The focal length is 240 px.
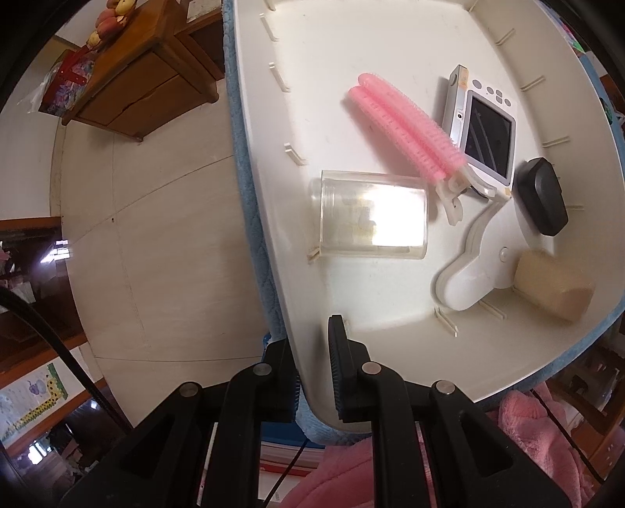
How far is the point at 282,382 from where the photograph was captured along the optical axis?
75 mm

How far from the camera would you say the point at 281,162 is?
100 millimetres

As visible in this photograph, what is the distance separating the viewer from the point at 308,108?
5.41 inches

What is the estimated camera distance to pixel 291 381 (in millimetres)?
76

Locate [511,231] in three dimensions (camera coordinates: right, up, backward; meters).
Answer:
(0.138, 0.021, -0.124)

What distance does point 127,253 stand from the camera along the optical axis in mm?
940

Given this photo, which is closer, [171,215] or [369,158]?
[369,158]

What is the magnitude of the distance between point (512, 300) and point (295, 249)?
0.159 m

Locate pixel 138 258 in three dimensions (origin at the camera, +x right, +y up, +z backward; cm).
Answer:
(-86.0, 1.8, -93.7)

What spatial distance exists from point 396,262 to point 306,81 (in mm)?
142

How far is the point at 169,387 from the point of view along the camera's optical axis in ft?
3.382

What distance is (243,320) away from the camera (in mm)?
925

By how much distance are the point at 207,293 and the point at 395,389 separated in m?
0.984

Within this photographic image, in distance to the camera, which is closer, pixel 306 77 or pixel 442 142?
pixel 442 142

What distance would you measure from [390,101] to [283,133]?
0.213ft

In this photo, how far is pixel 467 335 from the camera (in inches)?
4.85

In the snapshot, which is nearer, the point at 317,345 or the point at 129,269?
the point at 317,345

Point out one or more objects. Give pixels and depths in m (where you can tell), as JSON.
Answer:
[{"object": "clear plastic container", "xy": [373, 215]}, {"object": "black charger", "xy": [543, 195]}, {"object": "pink hair roller clip", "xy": [406, 129], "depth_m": 0.113}]
